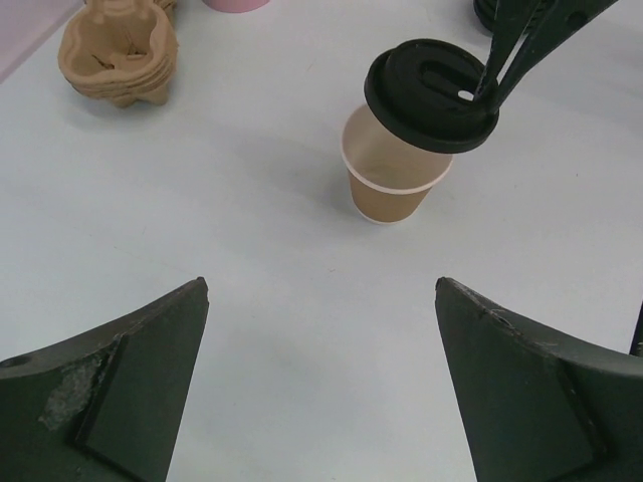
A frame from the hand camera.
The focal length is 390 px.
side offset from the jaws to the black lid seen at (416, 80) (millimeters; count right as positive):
+58
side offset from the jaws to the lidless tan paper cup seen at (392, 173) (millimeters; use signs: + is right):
+68
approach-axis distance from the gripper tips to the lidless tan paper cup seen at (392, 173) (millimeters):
216
